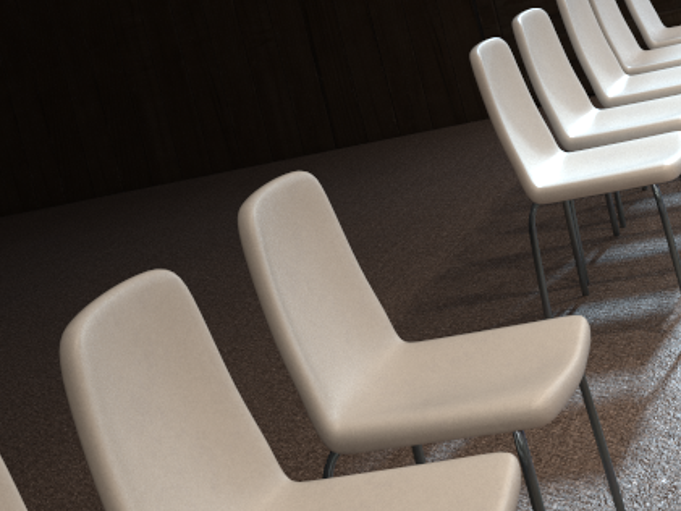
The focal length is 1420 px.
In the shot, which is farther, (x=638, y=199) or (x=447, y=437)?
(x=638, y=199)

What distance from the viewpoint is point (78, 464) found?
4565 millimetres

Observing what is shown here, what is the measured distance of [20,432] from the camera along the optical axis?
5052 mm

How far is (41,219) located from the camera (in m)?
9.31

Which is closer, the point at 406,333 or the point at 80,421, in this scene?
the point at 80,421

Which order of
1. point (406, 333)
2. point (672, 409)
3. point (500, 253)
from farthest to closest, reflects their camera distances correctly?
point (500, 253) > point (406, 333) > point (672, 409)

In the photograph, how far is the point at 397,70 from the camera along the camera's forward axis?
28.0 ft

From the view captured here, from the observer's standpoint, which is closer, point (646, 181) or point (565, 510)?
point (565, 510)

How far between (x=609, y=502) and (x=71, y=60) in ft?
22.0

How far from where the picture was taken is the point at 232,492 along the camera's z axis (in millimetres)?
2493

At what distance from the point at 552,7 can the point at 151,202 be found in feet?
8.70

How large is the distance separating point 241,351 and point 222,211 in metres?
2.75

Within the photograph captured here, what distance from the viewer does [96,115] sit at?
9.37 m

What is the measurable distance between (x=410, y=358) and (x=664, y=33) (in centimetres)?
395

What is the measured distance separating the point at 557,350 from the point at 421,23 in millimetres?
5740

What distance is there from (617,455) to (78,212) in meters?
6.15

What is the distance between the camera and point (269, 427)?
4384 mm

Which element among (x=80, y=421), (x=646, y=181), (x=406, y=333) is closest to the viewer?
(x=80, y=421)

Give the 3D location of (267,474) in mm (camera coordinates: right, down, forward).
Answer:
(-115, 350, 2554)

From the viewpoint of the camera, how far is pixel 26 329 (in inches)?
255

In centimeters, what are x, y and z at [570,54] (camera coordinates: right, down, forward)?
(132, -113, 816)

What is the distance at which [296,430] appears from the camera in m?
4.29

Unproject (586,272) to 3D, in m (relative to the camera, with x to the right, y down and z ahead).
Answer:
(0.81, 0.06, 4.80)
